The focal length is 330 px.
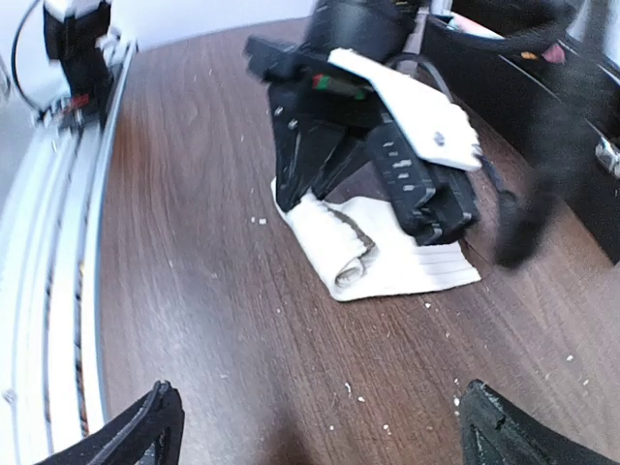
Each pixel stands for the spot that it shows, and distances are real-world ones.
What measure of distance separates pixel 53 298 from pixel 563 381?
1.146ft

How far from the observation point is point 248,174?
10.17 inches

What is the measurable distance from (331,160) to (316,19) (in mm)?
84

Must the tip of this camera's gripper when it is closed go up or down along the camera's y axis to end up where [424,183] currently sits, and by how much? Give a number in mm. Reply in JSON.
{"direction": "up", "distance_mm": 71}

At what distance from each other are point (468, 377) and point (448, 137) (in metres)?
0.131

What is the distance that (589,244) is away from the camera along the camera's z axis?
0.708ft

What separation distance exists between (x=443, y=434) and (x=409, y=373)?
0.040 m

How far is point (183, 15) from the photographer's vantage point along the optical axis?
0.505m

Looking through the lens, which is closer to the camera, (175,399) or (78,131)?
(175,399)

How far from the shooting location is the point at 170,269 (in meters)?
0.203

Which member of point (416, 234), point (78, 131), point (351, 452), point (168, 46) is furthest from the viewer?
point (168, 46)

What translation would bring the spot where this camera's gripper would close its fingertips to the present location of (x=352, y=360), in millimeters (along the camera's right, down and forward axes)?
(19, 17, 77)

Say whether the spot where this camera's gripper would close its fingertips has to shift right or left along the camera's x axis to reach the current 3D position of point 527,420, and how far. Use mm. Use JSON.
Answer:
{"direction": "right", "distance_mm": 51}

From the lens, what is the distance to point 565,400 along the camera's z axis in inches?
5.61

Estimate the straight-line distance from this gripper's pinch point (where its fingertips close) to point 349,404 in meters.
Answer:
0.073

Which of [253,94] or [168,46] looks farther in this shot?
[168,46]

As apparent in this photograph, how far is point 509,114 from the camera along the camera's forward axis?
0.927ft

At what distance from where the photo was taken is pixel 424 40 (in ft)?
1.193

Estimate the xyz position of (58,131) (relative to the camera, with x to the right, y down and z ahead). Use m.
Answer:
(-0.315, -0.122, 0.306)

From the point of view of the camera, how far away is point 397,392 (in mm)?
157

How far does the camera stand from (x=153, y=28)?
0.499m

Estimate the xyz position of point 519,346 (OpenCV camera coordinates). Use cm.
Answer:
(12.7, 7.2, 16.8)

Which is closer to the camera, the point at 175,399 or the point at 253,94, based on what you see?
the point at 175,399

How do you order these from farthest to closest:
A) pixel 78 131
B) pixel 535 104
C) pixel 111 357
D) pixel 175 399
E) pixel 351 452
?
pixel 78 131 > pixel 535 104 > pixel 111 357 > pixel 351 452 > pixel 175 399

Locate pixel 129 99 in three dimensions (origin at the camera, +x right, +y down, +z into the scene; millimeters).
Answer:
(-239, -168, 354)

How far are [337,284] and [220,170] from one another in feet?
0.463

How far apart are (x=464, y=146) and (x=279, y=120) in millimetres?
115
